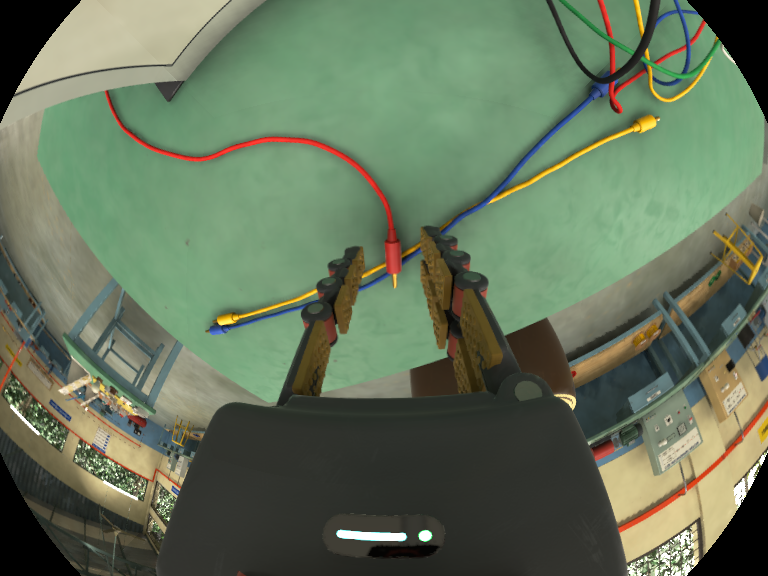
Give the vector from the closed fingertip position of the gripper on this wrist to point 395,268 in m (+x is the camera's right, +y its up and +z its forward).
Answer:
(0.004, 0.002, 0.036)

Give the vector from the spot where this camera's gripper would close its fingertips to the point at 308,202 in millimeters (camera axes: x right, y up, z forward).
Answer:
(-65, 54, 16)

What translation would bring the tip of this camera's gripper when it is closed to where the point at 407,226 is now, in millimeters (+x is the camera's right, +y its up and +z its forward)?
(13, 36, 30)

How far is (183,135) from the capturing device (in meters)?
0.14

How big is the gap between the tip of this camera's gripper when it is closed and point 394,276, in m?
0.04

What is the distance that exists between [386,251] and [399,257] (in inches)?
0.46

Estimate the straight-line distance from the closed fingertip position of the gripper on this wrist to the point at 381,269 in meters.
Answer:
0.06

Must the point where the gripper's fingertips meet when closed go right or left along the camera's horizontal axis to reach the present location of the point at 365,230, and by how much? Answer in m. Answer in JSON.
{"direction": "left", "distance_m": 0.021}

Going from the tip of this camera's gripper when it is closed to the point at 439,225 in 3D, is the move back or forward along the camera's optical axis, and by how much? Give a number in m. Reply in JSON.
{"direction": "forward", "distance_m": 0.028}

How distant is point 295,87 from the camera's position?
126mm

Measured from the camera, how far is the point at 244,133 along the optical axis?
144mm

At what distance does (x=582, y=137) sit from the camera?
0.13 meters

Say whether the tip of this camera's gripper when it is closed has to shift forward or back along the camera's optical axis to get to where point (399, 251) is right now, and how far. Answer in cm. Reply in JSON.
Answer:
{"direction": "forward", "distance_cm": 3.1}

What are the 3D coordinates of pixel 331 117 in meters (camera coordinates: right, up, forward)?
(-0.036, 0.117, 0.142)

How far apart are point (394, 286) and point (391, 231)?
1.95 inches

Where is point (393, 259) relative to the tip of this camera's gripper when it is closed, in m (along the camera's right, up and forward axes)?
(0.002, 0.009, 0.032)

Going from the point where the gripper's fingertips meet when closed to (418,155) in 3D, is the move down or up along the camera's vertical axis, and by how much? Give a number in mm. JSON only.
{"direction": "up", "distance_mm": 80}

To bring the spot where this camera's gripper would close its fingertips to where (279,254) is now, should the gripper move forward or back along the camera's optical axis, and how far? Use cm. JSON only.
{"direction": "forward", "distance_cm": 4.7}

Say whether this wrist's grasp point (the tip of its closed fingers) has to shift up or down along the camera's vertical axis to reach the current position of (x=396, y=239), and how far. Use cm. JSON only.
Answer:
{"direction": "up", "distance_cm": 2.5}

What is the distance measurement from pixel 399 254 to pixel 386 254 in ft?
0.03
